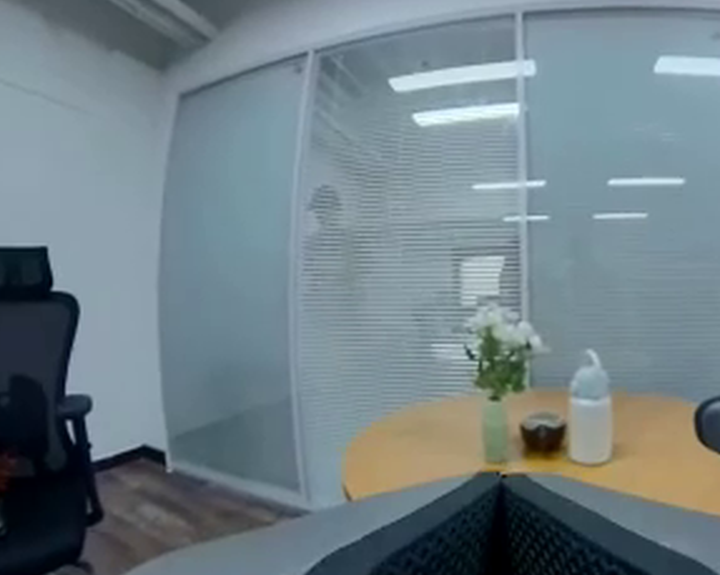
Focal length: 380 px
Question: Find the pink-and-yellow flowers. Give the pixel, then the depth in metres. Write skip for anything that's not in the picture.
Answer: skip

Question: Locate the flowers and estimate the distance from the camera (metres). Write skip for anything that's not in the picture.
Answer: <495, 340>, 0.68 metres

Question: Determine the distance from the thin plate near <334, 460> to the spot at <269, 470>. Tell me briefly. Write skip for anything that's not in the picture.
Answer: skip

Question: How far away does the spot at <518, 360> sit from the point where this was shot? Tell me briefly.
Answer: Approximately 0.68 metres.

